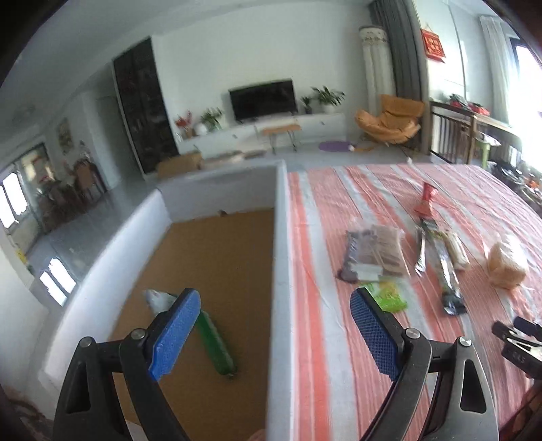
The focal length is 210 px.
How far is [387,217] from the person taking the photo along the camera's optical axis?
0.369 m

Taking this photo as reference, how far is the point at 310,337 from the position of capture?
0.725ft

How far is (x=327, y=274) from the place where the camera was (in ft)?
0.955

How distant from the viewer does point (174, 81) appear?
214.0cm

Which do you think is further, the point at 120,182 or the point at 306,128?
the point at 120,182

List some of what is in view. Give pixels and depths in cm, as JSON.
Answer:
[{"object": "box", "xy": [279, 237], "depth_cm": 21.6}]

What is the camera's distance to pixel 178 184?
424mm

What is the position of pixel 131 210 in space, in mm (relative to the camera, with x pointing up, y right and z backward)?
(270, -1731, -2095)

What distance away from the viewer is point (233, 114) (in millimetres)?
2513

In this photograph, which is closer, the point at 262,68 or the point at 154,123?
the point at 262,68

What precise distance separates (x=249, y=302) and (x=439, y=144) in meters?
2.609

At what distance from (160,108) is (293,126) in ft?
6.365

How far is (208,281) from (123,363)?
27.5 cm

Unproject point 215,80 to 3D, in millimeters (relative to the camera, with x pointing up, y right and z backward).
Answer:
(2081, -802, -2211)

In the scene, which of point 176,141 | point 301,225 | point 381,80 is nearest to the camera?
point 301,225

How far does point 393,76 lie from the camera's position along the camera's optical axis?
1.771 metres

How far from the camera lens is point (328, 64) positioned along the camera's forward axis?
80.05 inches

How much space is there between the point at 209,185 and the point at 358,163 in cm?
184.8
